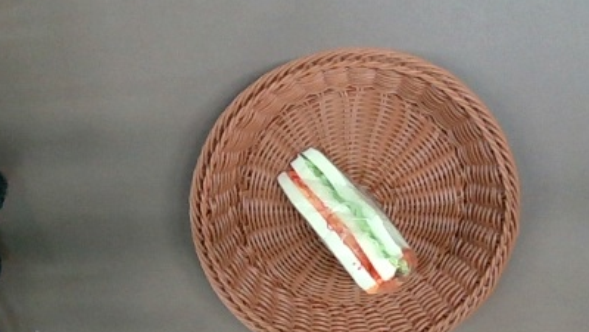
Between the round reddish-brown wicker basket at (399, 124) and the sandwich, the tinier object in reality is the sandwich.
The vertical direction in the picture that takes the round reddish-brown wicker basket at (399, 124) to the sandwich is down.
